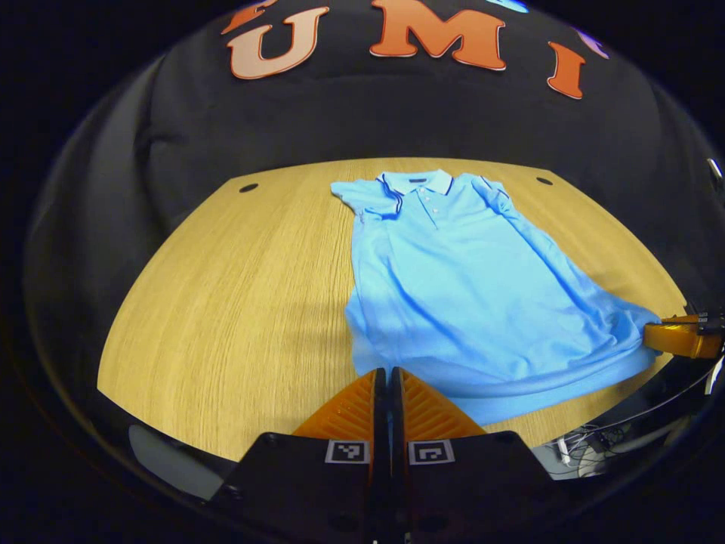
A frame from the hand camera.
(1) Say the depth of the light blue polo shirt at (464, 279). Answer in cm. Just the number.
Solution: 27.4
(2) what is distance of the spot at (322, 130) to the camera
Answer in cm. Just the number.
Solution: 54.8
(3) How far into the scene is the wooden table at (245, 287), counting from the camera? Answer in cm. Just the number.
Solution: 30.4
(4) What's the spatial distance between the light blue polo shirt at (464, 279) and the wooden table at (245, 287)? Answer in cm. Just the number.
Solution: 28.6
(5) For the spot at (318, 280) and the spot at (359, 422), whose distance to the camera is larger?
Solution: spot at (318, 280)
(6) Camera-to-spot at (297, 316) range? Answer in cm. Just the number.
Solution: 26.4
(7) How do the spot at (233, 208) and the spot at (353, 227) compare, which is closer to the camera?
Solution: spot at (353, 227)
